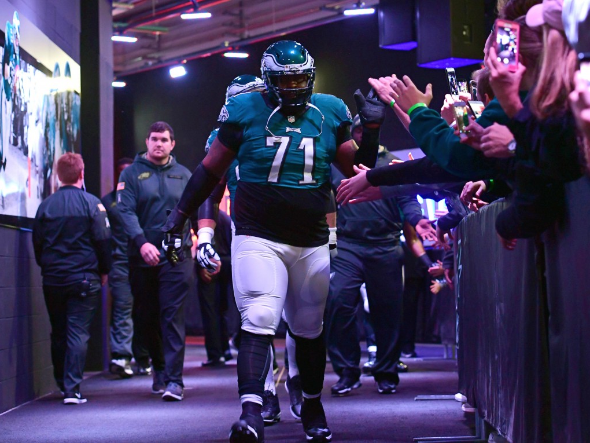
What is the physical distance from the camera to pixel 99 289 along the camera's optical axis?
6.28 meters

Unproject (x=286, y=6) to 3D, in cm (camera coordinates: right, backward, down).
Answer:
(-14, -1345, -341)

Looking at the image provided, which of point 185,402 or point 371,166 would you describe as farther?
point 185,402

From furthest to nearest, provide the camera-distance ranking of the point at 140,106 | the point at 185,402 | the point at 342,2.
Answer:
1. the point at 140,106
2. the point at 342,2
3. the point at 185,402

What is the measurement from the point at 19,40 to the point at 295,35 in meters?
8.46

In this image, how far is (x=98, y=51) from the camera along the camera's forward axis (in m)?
8.73

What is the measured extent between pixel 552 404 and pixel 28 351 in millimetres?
4788

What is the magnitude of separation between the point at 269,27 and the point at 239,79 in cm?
948

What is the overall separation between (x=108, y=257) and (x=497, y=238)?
401 cm

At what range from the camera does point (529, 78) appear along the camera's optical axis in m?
2.33

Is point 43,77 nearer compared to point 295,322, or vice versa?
point 295,322

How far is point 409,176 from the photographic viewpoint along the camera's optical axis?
3082 mm

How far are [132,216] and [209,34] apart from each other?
8.90 metres

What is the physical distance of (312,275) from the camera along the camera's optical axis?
3895mm

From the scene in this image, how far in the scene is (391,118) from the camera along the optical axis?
12954 mm

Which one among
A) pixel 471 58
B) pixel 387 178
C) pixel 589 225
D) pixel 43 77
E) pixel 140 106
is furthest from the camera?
pixel 140 106

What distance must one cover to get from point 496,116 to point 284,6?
11460 mm

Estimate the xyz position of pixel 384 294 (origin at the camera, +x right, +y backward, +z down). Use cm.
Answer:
(65, -620, 53)

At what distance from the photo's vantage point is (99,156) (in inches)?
337

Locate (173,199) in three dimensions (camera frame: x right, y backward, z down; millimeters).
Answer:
(-904, -6308, -163)

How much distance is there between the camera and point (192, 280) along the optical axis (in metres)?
6.23

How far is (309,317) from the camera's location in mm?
3947
